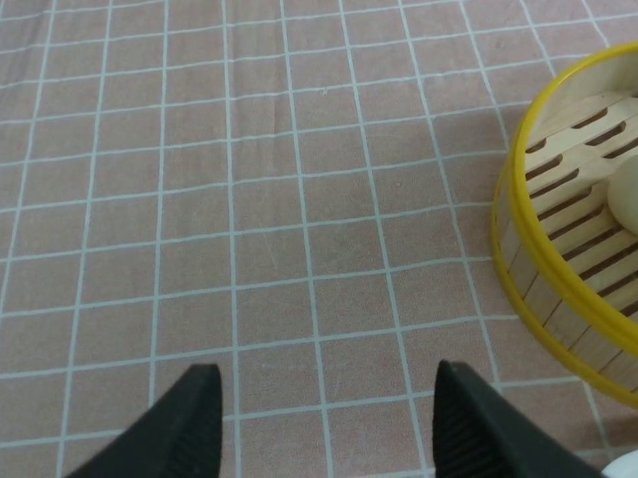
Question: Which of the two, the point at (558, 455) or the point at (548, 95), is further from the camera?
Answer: point at (548, 95)

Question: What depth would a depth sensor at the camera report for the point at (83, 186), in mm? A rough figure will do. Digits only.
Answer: 418

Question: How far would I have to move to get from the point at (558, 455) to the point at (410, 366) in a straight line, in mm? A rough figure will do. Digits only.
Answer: 266

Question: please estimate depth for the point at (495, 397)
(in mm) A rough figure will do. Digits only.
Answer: 96

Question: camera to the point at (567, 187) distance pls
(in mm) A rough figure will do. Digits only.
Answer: 363

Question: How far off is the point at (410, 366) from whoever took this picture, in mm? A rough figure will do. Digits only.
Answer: 342

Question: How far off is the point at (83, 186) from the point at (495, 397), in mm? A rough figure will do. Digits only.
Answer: 380

